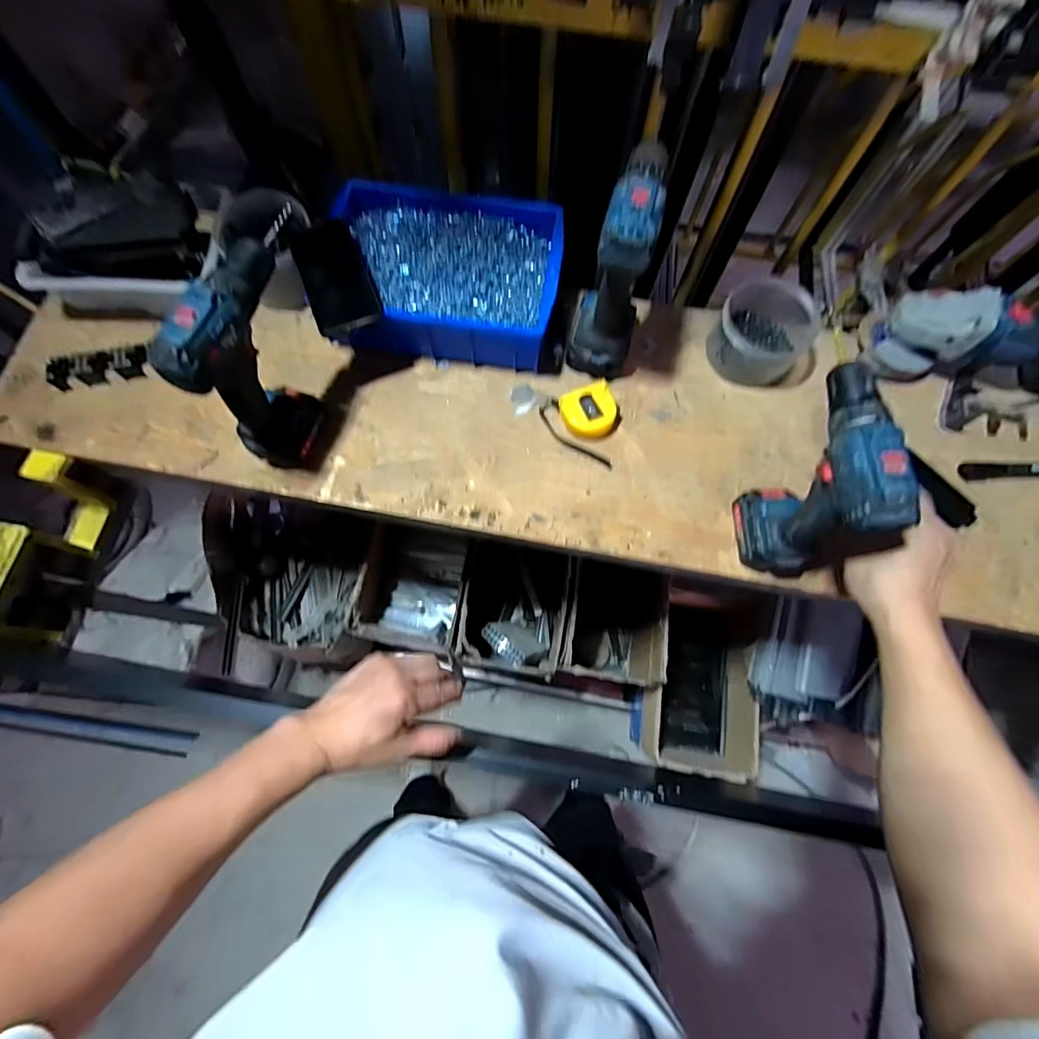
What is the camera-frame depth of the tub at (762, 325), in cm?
64.4
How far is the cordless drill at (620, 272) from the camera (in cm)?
56.5
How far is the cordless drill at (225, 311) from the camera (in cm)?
53.1
